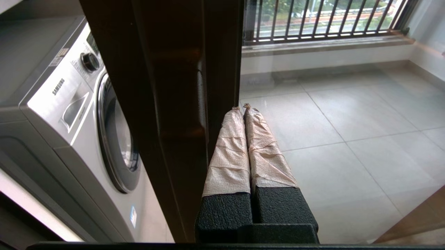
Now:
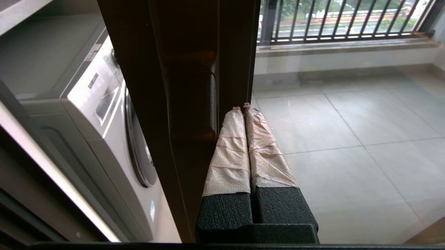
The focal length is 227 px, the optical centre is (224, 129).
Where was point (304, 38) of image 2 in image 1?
[285, 37]
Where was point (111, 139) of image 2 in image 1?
[80, 146]
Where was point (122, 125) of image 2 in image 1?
[94, 131]
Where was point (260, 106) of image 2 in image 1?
hidden
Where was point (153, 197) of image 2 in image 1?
[133, 203]
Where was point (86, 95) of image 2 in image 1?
[49, 102]
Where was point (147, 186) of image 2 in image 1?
[125, 192]
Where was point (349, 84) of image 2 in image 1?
[331, 81]
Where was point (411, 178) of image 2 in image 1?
[390, 172]
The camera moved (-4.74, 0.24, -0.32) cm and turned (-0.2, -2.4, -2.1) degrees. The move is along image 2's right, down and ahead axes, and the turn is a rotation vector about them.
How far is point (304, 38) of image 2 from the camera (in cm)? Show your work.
Match in image 1: (285, 37)
Lens distortion: small
With the camera's turn undone = (285, 37) rotated by (0.2, 2.4, 2.1) degrees = (299, 37)
Disparity in x = 299 - 304 = -5 px, too small to triangulate
Depth: about 192.1 cm
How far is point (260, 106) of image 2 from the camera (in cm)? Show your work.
Match in image 1: hidden, so can't triangulate
Depth: about 179.3 cm
